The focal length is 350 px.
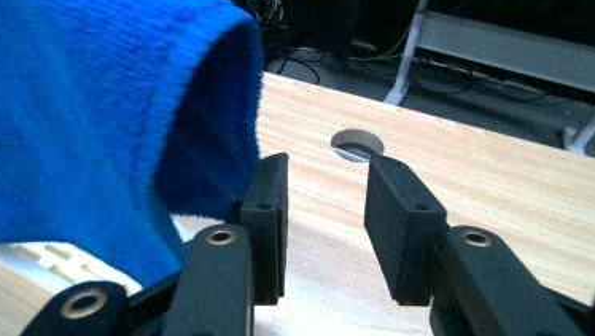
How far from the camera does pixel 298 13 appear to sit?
1838 mm

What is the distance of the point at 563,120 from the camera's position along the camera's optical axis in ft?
4.96

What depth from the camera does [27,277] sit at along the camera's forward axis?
0.20 meters

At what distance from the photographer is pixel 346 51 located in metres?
1.46

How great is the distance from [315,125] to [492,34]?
1278 millimetres

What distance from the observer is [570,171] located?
31.0 cm

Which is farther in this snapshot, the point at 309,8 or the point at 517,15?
the point at 309,8

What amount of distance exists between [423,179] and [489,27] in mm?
1296

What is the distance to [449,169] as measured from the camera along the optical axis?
30.5cm

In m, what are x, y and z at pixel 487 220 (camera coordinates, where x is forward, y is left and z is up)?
(0.263, -0.146, -0.040)

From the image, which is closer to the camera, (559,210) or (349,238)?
(349,238)

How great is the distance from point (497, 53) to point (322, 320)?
1.46 metres

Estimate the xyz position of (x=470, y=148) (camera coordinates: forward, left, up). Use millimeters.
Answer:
(327, -164, 18)

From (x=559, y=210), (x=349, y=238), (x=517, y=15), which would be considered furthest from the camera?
(x=517, y=15)

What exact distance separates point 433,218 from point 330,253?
0.17 meters

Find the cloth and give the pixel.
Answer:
(99, 117)

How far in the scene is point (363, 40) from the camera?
1894 mm

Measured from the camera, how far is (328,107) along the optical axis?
0.37 metres
